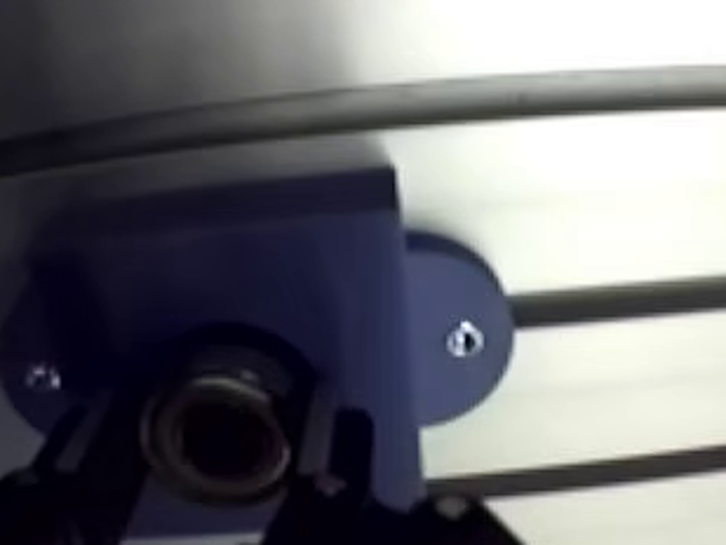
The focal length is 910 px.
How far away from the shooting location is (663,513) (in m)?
0.23

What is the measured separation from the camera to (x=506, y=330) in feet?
0.63

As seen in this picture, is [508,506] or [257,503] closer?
[257,503]

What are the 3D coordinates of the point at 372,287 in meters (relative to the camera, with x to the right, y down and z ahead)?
(0.002, 0.003, 0.171)

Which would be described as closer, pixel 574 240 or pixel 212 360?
pixel 212 360

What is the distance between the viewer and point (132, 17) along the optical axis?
0.569 ft

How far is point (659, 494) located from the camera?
0.744 ft

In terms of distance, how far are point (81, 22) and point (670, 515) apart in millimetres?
193

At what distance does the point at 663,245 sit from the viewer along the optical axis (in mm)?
196

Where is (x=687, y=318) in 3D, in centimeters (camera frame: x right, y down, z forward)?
(7.7, 1.0, 20.4)

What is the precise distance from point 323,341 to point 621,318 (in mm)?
74

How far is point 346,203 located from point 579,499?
0.359 ft

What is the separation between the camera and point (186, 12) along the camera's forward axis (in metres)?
0.17

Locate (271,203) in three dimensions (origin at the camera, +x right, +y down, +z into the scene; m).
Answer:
(-0.018, -0.014, 0.176)

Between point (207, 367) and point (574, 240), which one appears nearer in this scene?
point (207, 367)

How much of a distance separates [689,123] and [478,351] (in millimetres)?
68

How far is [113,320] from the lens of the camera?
175 mm

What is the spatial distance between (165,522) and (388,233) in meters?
0.09

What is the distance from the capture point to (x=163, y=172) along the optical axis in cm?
18.8

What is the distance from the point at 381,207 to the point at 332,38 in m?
0.04

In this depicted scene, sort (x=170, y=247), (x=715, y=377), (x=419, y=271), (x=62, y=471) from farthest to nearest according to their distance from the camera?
(x=715, y=377)
(x=419, y=271)
(x=170, y=247)
(x=62, y=471)

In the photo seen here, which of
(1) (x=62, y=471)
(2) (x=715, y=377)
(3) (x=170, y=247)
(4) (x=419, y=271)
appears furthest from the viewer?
(2) (x=715, y=377)

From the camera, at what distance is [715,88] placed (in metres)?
0.19
